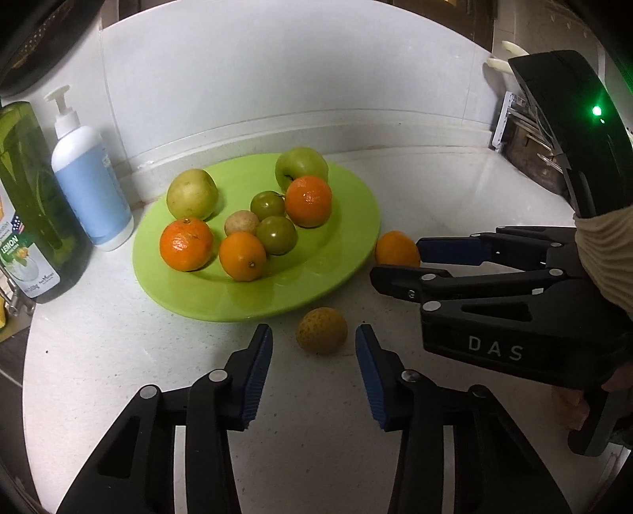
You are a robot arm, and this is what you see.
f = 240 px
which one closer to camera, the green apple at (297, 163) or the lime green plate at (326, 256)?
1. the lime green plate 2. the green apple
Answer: 1.
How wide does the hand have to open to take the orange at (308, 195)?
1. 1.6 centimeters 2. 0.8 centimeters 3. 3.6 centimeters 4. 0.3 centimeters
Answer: 3.
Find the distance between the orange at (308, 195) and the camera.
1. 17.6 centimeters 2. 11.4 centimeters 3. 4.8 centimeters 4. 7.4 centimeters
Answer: 1.
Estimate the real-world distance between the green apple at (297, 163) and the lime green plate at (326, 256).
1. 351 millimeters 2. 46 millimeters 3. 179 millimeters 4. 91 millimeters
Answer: 4.
